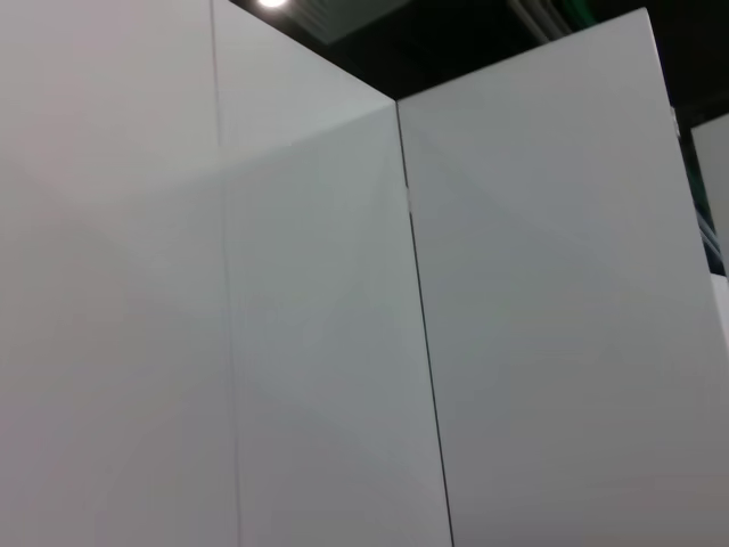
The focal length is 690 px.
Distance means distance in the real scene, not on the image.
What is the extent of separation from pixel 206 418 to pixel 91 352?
0.452 ft

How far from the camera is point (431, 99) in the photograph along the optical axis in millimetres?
1114

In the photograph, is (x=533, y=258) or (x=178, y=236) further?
(x=533, y=258)

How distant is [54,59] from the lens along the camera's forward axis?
0.59m

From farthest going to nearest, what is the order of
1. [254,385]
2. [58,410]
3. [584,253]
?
[584,253] → [254,385] → [58,410]

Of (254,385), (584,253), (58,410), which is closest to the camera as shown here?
(58,410)

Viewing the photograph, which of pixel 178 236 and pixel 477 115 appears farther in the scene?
pixel 477 115

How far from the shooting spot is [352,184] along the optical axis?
97.0 centimetres

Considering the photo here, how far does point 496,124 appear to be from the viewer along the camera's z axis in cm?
105.3

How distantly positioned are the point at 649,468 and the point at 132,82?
73.6cm

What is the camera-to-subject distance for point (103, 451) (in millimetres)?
559

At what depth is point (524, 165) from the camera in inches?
40.04

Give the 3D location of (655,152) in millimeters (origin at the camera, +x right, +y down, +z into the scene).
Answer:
(398, -166, 933)

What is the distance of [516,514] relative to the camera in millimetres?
916

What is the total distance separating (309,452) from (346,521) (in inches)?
3.71

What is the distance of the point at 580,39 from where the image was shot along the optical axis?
101.9cm

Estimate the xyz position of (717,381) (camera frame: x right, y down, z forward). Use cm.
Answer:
(43.6, 12.7, 84.9)

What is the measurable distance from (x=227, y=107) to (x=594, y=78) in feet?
1.77

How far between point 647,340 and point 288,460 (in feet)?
1.58

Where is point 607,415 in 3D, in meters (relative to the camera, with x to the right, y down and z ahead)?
(0.320, 0.177, 0.892)

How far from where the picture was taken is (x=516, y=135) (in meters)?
1.03

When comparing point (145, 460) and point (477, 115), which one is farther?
point (477, 115)

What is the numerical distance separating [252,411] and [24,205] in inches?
11.73
